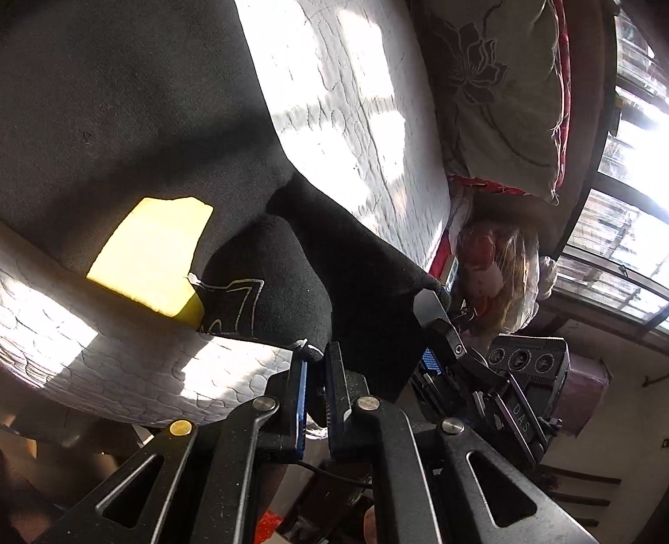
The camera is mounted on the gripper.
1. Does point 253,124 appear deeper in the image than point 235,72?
Yes
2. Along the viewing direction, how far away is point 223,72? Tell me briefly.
Roughly 9.4 cm from the viewpoint.
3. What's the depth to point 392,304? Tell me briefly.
Point 392,304 sits about 15.9 cm away.
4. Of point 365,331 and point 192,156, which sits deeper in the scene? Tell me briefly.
Probably point 365,331.
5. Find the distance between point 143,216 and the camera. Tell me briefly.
About 9.3 cm from the camera.
